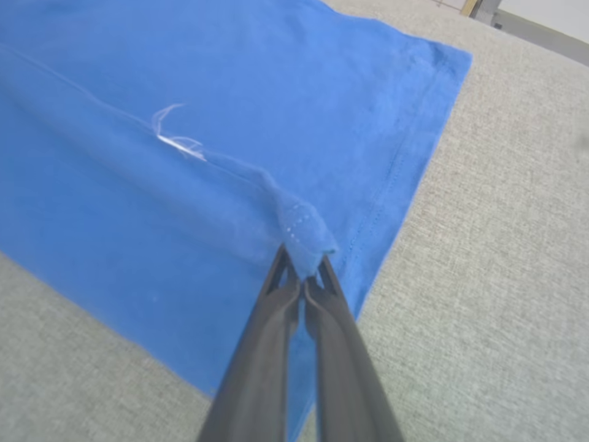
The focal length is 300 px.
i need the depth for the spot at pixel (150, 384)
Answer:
Close to 12.4 centimeters.
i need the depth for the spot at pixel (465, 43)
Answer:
Close to 23.3 centimeters.
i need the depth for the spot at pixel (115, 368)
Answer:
Close to 12.6 centimeters.
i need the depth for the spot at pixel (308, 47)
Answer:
Close to 20.9 centimeters.
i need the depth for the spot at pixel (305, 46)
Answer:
Close to 20.9 centimeters.
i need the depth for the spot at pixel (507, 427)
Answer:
Close to 12.2 centimeters.
